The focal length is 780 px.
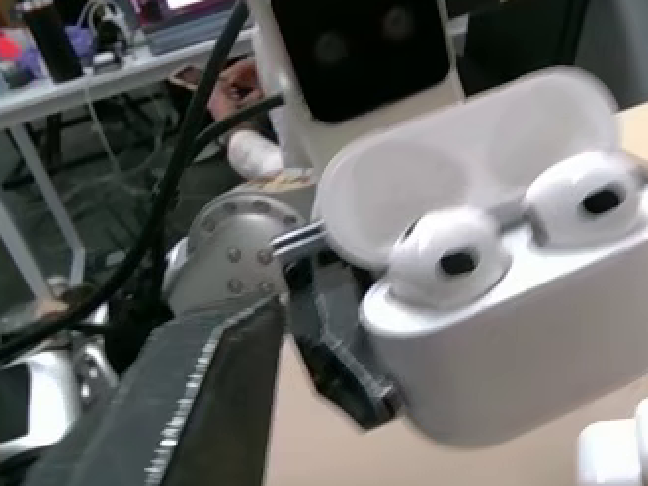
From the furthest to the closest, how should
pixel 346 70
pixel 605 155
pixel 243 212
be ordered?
1. pixel 243 212
2. pixel 346 70
3. pixel 605 155

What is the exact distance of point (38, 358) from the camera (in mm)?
365

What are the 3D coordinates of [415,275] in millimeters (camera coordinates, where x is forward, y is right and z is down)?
(117, 14, 5)

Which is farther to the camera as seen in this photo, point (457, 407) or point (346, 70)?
point (346, 70)

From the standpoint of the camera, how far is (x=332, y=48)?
0.646 ft

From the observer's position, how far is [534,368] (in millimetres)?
122

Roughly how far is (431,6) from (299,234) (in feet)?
0.228

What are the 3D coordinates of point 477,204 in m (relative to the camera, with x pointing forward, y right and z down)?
(0.123, 0.024, -0.006)

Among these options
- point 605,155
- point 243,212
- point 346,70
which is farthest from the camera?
point 243,212

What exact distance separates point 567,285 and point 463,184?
0.076 ft

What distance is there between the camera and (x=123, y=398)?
0.072 meters

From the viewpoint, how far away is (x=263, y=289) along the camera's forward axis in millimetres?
303

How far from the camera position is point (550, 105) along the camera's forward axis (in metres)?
0.128

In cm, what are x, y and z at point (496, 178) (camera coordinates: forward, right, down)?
(12.3, 2.8, -1.0)

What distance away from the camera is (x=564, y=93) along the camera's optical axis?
0.422ft

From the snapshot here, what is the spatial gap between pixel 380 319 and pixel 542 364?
0.027 meters

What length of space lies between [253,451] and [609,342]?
0.214 feet

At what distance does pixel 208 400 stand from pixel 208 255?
0.771 feet

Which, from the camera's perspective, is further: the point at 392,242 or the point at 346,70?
the point at 346,70

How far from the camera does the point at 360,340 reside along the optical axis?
141 millimetres

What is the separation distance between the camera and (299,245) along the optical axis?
173 mm

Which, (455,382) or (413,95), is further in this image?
(413,95)
